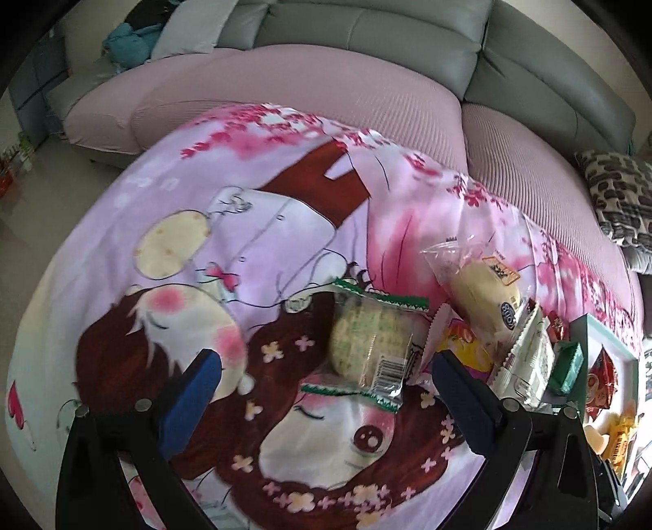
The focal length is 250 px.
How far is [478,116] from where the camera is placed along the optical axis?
480 millimetres

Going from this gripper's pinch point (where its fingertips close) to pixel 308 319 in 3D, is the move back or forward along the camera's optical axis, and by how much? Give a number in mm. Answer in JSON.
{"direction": "forward", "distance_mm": 31}

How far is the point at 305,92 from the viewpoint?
341 mm

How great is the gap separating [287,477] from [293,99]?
0.465m

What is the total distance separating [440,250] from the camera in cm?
19.2

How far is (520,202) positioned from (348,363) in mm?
370

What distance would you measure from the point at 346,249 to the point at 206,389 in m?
0.132

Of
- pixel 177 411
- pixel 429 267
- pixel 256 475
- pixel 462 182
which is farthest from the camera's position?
pixel 462 182

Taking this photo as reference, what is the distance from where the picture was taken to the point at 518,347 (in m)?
0.108

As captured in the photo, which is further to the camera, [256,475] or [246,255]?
[246,255]

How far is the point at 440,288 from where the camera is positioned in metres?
0.182

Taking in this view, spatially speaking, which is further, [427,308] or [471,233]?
[471,233]

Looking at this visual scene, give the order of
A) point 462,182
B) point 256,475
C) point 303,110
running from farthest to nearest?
point 303,110, point 462,182, point 256,475

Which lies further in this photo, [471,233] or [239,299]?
[471,233]

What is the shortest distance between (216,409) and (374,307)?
11.8cm

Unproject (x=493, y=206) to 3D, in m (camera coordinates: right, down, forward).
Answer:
(0.200, -0.088, 0.239)

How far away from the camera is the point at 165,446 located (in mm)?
53

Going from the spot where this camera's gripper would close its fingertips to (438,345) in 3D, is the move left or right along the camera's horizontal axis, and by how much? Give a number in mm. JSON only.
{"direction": "right", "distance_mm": 72}

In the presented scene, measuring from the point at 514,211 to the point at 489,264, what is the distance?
18.2 centimetres

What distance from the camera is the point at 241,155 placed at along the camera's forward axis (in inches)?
8.68

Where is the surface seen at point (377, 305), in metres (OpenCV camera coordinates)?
(0.033, 0.016, 0.153)

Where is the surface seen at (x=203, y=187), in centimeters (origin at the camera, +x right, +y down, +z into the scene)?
(-10.7, -8.2, 19.2)

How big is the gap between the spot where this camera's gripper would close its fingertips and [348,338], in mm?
18

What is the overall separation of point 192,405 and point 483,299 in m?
0.175

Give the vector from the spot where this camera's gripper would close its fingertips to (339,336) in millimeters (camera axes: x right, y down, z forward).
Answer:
(9, -3, 12)

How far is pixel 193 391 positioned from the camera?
79 mm

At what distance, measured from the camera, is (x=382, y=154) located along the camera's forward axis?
0.812 ft
